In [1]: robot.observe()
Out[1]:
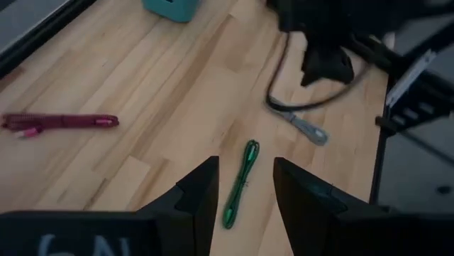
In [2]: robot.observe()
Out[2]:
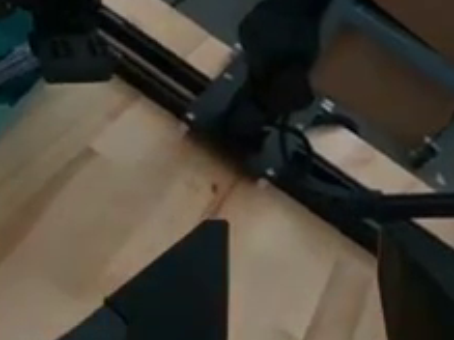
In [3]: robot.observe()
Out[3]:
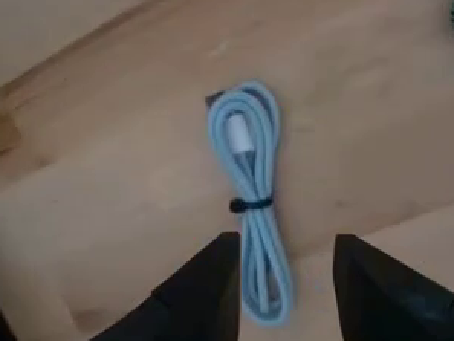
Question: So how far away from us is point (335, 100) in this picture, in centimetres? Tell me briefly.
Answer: 21.3 cm from the camera.

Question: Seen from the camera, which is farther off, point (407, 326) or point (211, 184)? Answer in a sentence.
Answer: My answer is point (211, 184).

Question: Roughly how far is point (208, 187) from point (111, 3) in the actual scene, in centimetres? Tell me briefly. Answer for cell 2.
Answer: ~29.6 cm

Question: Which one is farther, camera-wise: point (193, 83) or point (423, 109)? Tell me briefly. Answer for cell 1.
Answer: Point (423, 109), by depth.

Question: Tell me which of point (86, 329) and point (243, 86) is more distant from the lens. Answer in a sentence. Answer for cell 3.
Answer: That's point (86, 329).

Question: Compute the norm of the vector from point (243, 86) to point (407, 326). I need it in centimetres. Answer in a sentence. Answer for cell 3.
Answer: My estimate is 16.3 cm.

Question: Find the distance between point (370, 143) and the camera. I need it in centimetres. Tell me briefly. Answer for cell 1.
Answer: 54.9 cm.

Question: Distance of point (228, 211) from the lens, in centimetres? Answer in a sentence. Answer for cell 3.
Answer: Its depth is about 23.7 cm.

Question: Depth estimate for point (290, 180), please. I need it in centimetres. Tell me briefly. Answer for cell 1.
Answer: Roughly 8.5 cm.

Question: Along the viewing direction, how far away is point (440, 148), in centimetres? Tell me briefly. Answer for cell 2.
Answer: Depth: 261.4 cm.

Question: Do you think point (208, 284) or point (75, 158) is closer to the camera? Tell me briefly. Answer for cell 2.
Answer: Point (208, 284), I think.

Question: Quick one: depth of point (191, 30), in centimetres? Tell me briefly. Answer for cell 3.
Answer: Roughly 22.2 cm.

